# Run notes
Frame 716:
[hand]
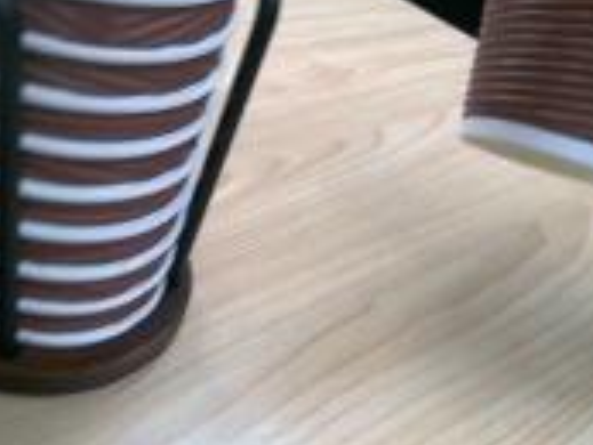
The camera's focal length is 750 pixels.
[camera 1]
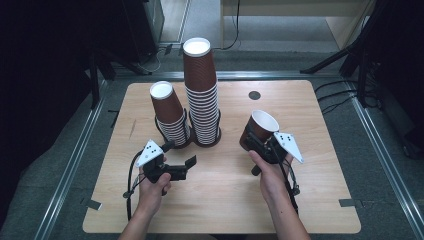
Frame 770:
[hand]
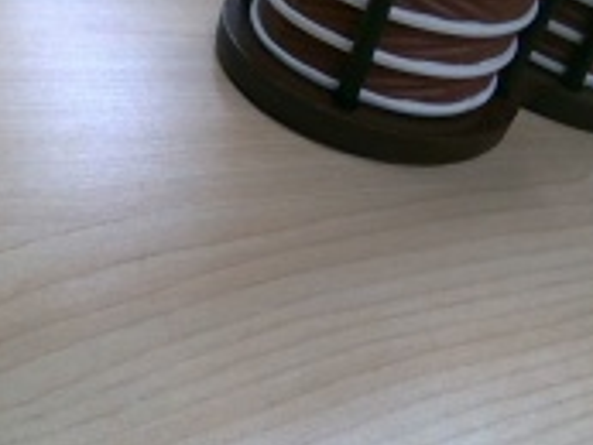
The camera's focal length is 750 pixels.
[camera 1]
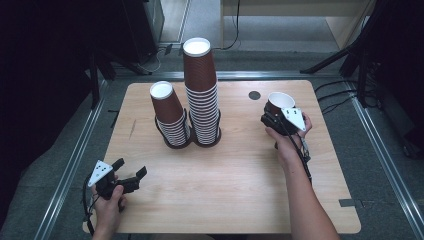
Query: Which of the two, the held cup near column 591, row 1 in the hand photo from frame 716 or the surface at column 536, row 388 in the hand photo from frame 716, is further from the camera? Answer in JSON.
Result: {"value": "surface at column 536, row 388 in the hand photo from frame 716"}
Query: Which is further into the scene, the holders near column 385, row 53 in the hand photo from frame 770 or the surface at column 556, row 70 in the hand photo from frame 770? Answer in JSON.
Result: {"value": "surface at column 556, row 70 in the hand photo from frame 770"}
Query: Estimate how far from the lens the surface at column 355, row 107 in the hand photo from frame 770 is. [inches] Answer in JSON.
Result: {"value_in": 9.0}
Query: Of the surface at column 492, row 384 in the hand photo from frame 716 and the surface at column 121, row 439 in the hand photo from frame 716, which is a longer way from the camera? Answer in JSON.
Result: {"value": "surface at column 492, row 384 in the hand photo from frame 716"}
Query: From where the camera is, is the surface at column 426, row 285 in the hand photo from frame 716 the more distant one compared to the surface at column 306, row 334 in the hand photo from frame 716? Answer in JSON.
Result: {"value": true}
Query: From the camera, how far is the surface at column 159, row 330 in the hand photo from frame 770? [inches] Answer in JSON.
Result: {"value_in": 6.4}
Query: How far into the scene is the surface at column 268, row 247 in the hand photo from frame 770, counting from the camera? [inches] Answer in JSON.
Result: {"value_in": 7.5}
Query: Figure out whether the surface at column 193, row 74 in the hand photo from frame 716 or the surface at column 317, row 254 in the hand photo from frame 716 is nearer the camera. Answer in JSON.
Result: {"value": "surface at column 193, row 74 in the hand photo from frame 716"}
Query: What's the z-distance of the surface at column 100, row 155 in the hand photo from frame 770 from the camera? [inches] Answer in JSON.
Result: {"value_in": 7.9}
